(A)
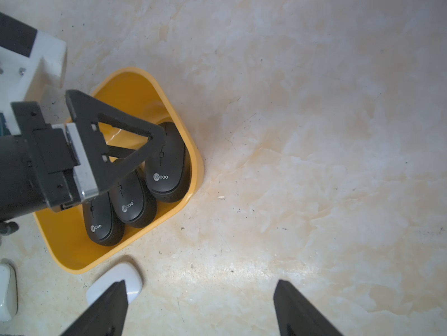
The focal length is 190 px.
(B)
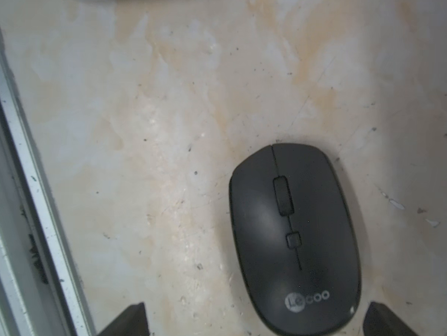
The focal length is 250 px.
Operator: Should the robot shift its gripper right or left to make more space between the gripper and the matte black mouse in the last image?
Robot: left
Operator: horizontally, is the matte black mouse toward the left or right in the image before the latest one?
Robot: left
